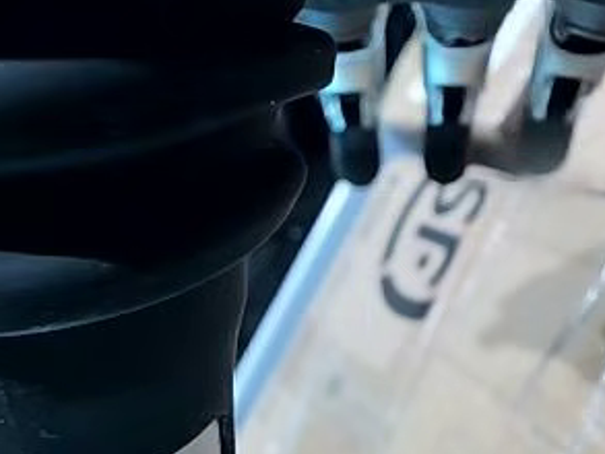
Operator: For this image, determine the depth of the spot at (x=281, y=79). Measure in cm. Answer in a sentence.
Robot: Relative to the camera, the spot at (x=281, y=79) sits at a depth of 5.7cm.
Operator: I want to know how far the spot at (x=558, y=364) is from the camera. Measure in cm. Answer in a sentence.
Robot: From the viewpoint of this photo, the spot at (x=558, y=364) is 20.6cm away.
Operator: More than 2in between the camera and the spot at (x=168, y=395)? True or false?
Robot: true
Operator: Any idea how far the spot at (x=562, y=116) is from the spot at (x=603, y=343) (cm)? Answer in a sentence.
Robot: The spot at (x=562, y=116) and the spot at (x=603, y=343) are 8.6cm apart.
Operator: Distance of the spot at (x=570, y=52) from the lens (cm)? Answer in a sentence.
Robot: Along the camera's viewing axis, the spot at (x=570, y=52) is 12.6cm out.
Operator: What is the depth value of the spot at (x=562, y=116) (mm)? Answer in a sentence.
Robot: The distance between the lens and the spot at (x=562, y=116) is 147mm.
